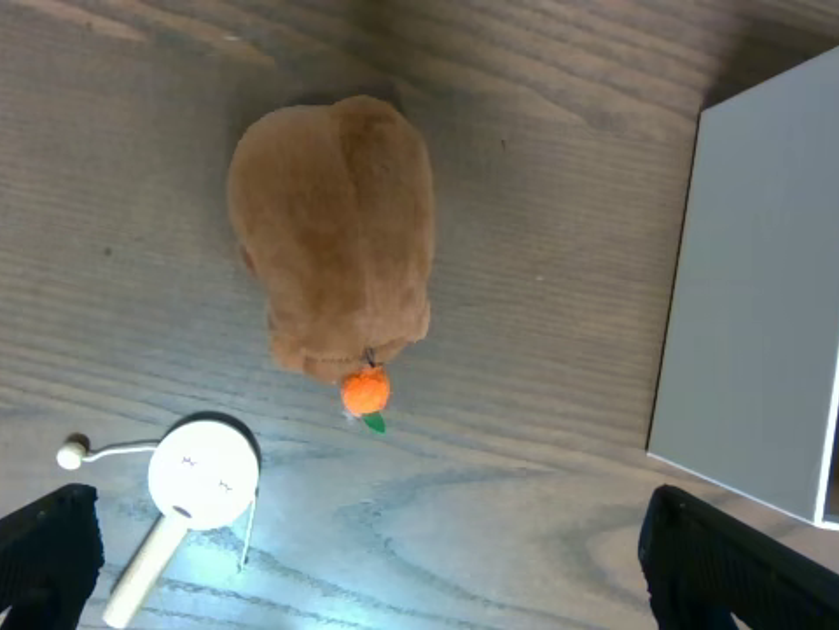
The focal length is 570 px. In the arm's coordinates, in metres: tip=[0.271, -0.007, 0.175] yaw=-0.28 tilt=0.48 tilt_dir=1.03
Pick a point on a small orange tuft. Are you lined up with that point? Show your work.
Small orange tuft: pixel (364, 392)
Spot straight below the gripper: (310, 388)
Offset right in the picture ≈ 0.021 m
Offset up in the picture ≈ 0.004 m
Picture right, in the arm's axes = (cos(yaw), sin(yaw)) = (cos(-0.28), sin(-0.28)) = (0.961, -0.276)
Picture up, in the arm's axes = (-sin(yaw), cos(yaw)) = (0.276, 0.961)
Move = offset right × picture right + offset up × picture up = 0.021 × (0.961, -0.276) + 0.004 × (0.276, 0.961) = (0.021, -0.002) m
New position = tip + move = (0.271, -0.007) + (0.021, -0.002) = (0.292, -0.009) m
Distance to move = √(0.021² + (-0.002)²) = 0.021 m
Lined up (within 0.02 m)? 0.021 ≥ 0.02, so no
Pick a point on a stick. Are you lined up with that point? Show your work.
Stick: pixel (201, 473)
Spot straight below the gripper: (310, 388)
Offset right in the picture ≈ -0.051 m
Offset up in the picture ≈ -0.039 m
Picture right, in the arm's axes = (cos(yaw), sin(yaw)) = (cos(-0.28), sin(-0.28)) = (0.961, -0.276)
Picture up, in the arm's axes = (-sin(yaw), cos(yaw)) = (0.276, 0.961)
Move = offset right × picture right + offset up × picture up = -0.051 × (0.961, -0.276) + (-0.039) × (0.276, 0.961) = (-0.060, -0.023) m
New position = tip + move = (0.271, -0.007) + (-0.060, -0.023) = (0.211, -0.030) m
Distance to move = √((-0.060)² + (-0.023)²) = 0.064 m
Lined up (within 0.02 m)? 0.064 ≥ 0.02, so no
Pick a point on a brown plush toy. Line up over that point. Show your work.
Brown plush toy: pixel (332, 237)
Spot straight below the gripper: (310, 388)
Offset right in the picture ≈ 0.004 m
Offset up in the picture ≈ 0.063 m
Picture right, in the arm's axes = (cos(yaw), sin(yaw)) = (cos(-0.28), sin(-0.28)) = (0.961, -0.276)
Picture up, in the arm's axes = (-sin(yaw), cos(yaw)) = (0.276, 0.961)
Move = offset right × picture right + offset up × picture up = 0.004 × (0.961, -0.276) + 0.063 × (0.276, 0.961) = (0.021, 0.059) m
New position = tip + move = (0.271, -0.007) + (0.021, 0.059) = (0.292, 0.052) m
Distance to move = √(0.021² + 0.059²) = 0.063 m
Lined up before the move (within 0.02 m)? 0.063 ≥ 0.02, so no
